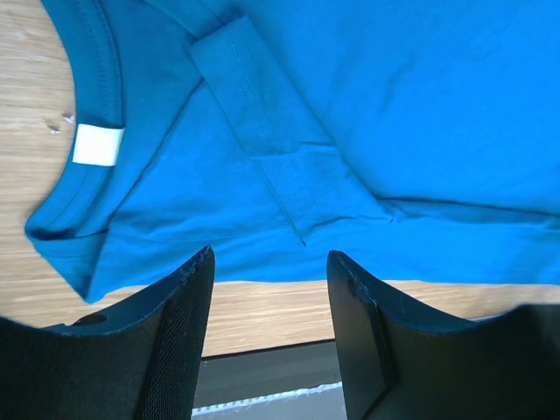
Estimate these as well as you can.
### To make 'the folded sleeve @ (289, 166) is ___ the camera than the black base strip @ (262, 367)' false, which would you put in the blank, farther from or closer to?
[a] farther from
[b] closer to
[a] farther from

### A shout from the camera bounces off each object. Which of the black base strip @ (262, 367) or the folded sleeve @ (289, 166) sends its echo back quicker?
[a] the folded sleeve
[b] the black base strip
[a] the folded sleeve

### Scanning this photo from bottom to top, which do you reach first, the folded sleeve @ (289, 166) or the black base strip @ (262, 367)?
[a] the black base strip
[b] the folded sleeve
[a] the black base strip

